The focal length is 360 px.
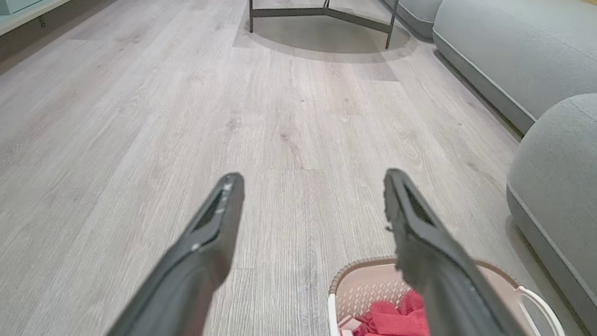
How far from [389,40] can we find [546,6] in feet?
2.451

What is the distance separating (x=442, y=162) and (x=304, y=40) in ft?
3.582

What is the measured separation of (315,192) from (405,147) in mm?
360

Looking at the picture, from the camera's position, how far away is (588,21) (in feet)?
3.369

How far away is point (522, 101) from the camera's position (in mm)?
1059

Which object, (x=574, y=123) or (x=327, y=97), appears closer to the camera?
(x=574, y=123)

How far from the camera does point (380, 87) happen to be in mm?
1395

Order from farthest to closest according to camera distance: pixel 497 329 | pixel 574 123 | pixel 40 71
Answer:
pixel 40 71 > pixel 574 123 > pixel 497 329

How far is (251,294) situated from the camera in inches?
26.37

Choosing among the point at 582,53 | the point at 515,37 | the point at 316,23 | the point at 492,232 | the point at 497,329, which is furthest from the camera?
the point at 316,23

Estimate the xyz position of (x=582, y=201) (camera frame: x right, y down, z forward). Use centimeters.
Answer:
(48.0, 5.9, 56.0)

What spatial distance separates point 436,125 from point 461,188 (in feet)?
1.057

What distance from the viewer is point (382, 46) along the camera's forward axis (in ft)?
5.887

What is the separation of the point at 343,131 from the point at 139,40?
3.751 ft

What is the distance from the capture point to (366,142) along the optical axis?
3.520ft

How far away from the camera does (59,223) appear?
78.4 cm

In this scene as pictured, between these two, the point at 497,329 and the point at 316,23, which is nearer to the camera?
the point at 497,329

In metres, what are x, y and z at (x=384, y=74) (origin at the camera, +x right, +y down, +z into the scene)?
(0.381, -0.420, 1.509)

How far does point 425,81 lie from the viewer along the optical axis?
146.4 cm

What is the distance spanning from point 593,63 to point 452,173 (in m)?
0.462

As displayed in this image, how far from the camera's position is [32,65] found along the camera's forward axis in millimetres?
1382

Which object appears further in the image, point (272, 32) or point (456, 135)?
point (272, 32)

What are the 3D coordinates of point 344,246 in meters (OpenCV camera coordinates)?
(0.097, 0.164, 0.760)
